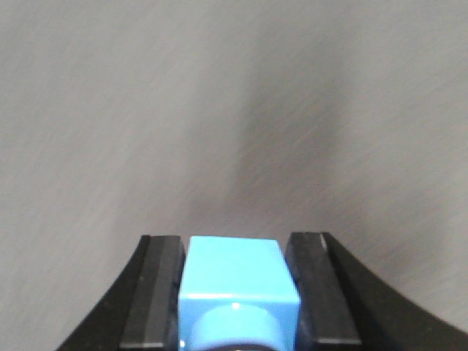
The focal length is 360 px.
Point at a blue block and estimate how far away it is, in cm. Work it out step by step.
Position in the image: (237, 273)
Opposite edges: (179, 293), (298, 293)
Span in pixels = 298 − 179 = 119 px
Physical span ≈ 2.8 cm
Depth = focal length × physical span / span in pixels = 360 × 2.8 / 119 = 8.5 cm
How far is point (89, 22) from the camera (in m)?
0.22
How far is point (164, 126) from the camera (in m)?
0.20
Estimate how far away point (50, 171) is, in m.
0.21
